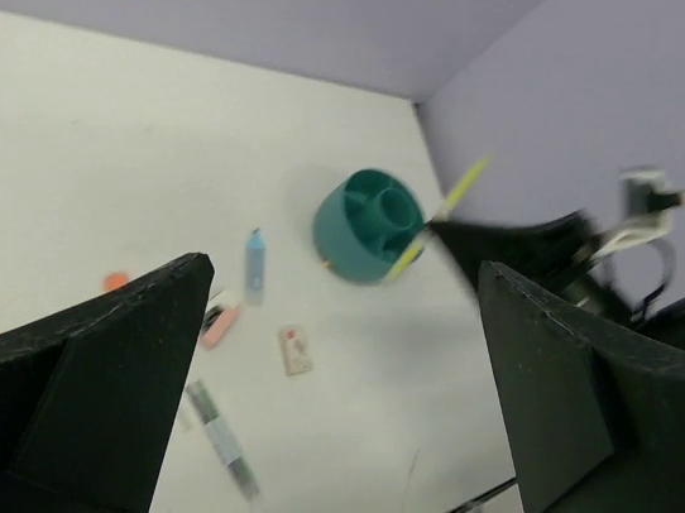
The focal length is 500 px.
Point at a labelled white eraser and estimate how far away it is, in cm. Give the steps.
Location: (292, 336)
Opposite edges: (290, 325), (300, 373)
Size in the image = √((300 − 290)² + (373 − 325)²) = 49 px
Real size ≈ 6.0 cm
Distance from the camera = focal length × real size ÷ size in the image = 500 × 6.0 ÷ 49 = 61.2 cm
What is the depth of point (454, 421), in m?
0.73
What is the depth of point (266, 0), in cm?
68.7
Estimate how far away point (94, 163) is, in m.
0.58
